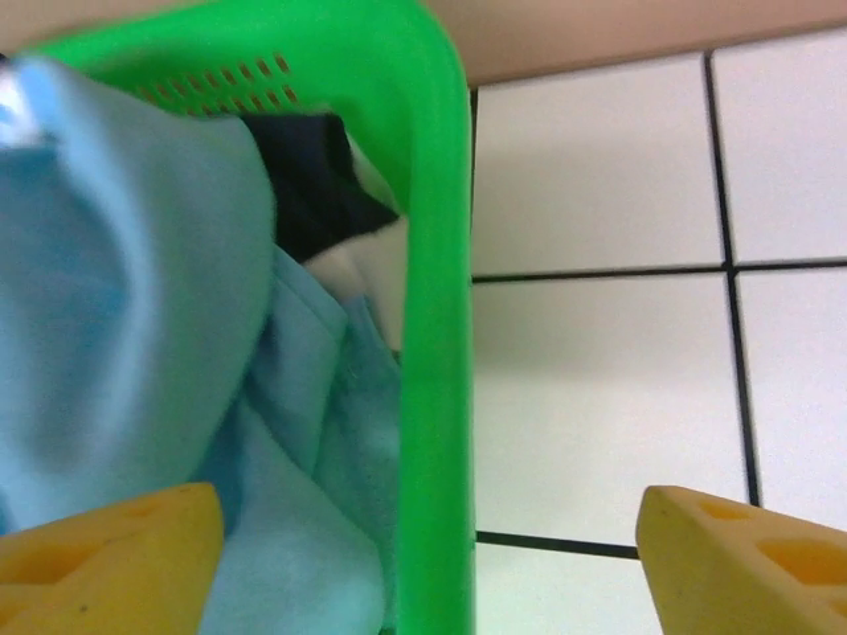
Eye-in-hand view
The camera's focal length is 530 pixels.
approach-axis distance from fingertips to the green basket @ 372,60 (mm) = 104
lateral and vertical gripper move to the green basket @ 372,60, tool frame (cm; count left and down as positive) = 1.6, -7.3
